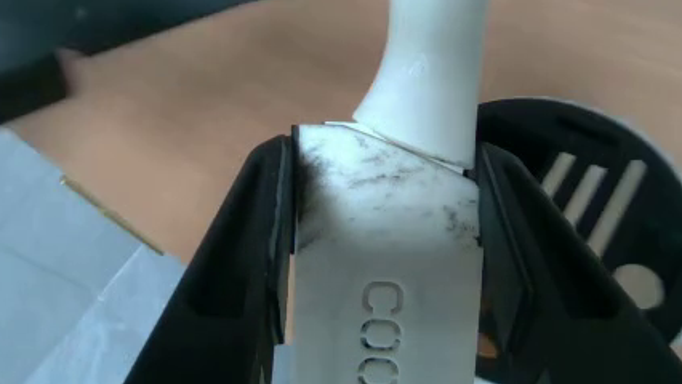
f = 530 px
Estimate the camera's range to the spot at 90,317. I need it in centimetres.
146.0 cm
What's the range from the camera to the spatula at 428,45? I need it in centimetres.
11.7 cm
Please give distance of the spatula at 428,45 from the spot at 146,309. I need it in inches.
57.6 in
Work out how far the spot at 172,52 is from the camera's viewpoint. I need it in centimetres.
65.2 cm
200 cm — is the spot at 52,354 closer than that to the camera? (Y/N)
Y
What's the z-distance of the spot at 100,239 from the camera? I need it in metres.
1.395 m
